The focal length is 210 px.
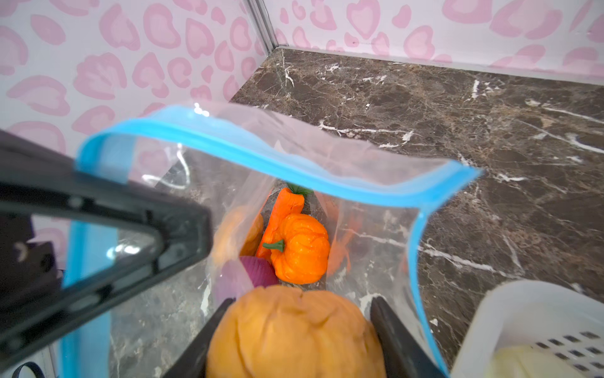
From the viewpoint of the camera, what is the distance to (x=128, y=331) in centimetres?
33.2

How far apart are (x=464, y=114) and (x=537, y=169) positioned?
0.112 m

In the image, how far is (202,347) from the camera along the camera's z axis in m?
0.069

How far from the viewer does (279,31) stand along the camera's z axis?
1.928 feet

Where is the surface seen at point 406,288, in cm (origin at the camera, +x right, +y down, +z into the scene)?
(12.2, 10.6, 24.3)

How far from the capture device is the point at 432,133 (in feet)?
1.065

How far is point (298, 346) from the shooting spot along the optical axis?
67mm

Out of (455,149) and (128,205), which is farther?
(455,149)

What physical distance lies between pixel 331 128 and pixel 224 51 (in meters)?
0.380

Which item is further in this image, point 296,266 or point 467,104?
point 467,104

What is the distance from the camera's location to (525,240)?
0.232 metres

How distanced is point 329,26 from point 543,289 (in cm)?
55.2

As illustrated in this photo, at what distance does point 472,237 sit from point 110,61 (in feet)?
2.121

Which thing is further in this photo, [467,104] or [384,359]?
[467,104]

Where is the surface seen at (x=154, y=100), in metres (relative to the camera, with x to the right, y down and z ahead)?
(-0.327, -0.187, 0.477)

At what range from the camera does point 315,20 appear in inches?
19.70

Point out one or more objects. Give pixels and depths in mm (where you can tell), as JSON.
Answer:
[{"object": "yellow-brown potato", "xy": [294, 330], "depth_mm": 69}, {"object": "blue zipper", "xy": [277, 164]}, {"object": "orange round fruit", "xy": [300, 252], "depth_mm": 238}, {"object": "purple onion", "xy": [258, 272], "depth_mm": 239}, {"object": "carrot", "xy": [281, 209], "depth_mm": 301}]

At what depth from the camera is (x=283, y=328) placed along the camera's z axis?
0.225ft
